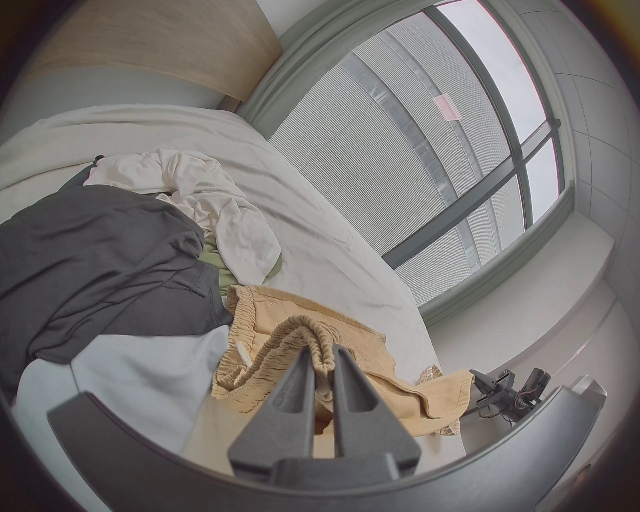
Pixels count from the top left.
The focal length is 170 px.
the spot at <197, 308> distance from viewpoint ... 0.162 m.
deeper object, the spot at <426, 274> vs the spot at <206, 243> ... The spot at <426, 274>.
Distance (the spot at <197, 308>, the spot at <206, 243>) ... 0.107 m.
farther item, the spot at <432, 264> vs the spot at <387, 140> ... The spot at <432, 264>.
